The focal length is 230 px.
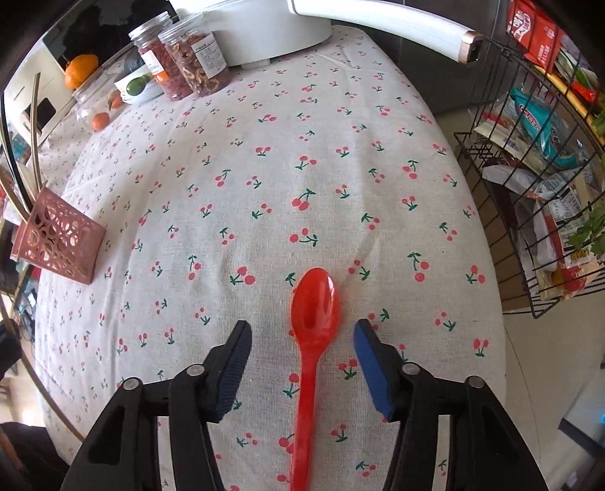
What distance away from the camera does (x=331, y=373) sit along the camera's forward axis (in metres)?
0.12

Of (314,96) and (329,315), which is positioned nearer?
(329,315)

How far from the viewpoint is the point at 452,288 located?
0.393 ft

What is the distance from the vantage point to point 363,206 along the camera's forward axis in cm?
14.7

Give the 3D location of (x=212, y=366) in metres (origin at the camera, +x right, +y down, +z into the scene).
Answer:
(-0.035, 0.039, 0.079)

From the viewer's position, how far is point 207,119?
20.6 cm

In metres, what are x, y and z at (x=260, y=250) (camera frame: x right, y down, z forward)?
(-0.029, -0.010, 0.149)

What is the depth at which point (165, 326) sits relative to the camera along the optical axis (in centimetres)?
14.3

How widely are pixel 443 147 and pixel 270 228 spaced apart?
0.526 ft

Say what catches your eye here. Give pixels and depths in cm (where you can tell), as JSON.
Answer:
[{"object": "black wire rack", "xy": [529, 170]}, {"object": "red plastic spoon", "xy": [314, 314], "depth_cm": 12.5}]

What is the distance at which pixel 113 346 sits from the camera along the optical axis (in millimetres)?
143

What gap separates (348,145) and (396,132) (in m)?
0.05

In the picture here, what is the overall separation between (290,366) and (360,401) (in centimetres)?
4.5

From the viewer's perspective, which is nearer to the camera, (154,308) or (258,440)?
(258,440)

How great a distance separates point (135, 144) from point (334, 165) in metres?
0.28

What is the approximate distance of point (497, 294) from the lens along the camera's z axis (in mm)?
116

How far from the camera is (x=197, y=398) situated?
6.3cm

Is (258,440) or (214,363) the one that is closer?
(214,363)
